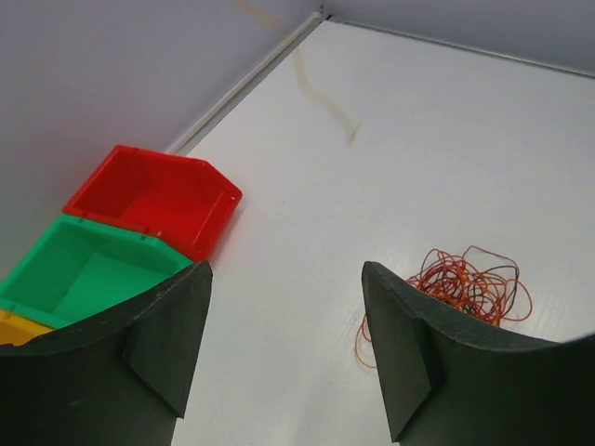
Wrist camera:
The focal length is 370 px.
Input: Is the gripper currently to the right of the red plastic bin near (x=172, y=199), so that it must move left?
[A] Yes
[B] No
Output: [A] Yes
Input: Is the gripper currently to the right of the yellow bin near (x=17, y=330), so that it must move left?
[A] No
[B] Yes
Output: [B] Yes
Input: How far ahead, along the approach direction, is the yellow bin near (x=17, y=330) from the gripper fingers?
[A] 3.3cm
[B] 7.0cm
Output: [B] 7.0cm
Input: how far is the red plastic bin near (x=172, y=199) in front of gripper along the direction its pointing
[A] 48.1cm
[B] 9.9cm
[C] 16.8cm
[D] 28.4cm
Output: [D] 28.4cm
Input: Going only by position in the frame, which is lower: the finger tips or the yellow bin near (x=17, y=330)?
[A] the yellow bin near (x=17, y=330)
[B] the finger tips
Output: [A] the yellow bin near (x=17, y=330)
